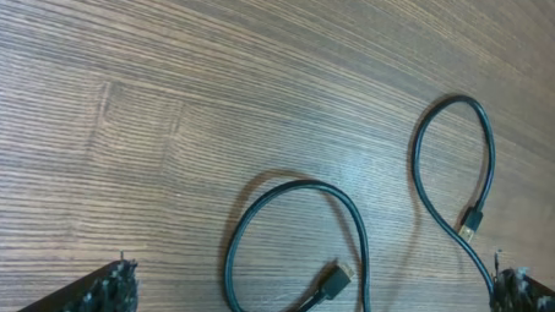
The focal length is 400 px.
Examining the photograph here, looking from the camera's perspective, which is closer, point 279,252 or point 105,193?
point 105,193

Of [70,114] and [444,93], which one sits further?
[444,93]

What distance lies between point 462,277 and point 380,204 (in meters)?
0.146

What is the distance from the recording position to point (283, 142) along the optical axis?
0.847 feet

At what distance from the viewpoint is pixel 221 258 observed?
0.831ft

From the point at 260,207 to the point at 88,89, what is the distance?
11.5 cm

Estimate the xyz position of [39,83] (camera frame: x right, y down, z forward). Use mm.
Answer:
(-110, -34, 195)

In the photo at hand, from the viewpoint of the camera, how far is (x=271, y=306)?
0.277m

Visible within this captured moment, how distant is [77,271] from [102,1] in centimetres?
13.7

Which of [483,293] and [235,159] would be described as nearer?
[235,159]

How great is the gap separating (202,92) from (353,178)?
0.127m

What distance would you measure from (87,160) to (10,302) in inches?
3.01

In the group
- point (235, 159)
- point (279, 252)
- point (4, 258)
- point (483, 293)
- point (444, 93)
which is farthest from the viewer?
point (483, 293)

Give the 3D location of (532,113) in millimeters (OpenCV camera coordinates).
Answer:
(264, -44, 383)

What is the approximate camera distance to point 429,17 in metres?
0.296

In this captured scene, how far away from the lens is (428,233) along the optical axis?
339 millimetres

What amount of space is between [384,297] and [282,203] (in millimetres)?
137

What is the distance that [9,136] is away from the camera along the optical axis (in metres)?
0.194

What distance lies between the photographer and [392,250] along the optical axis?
322 millimetres

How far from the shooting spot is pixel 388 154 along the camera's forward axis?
0.302 m

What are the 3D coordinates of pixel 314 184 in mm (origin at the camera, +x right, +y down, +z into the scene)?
(26, 19, 272)

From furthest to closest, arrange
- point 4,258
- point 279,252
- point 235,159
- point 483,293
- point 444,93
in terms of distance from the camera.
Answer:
point 483,293, point 444,93, point 279,252, point 235,159, point 4,258

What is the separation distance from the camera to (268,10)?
23.8 cm
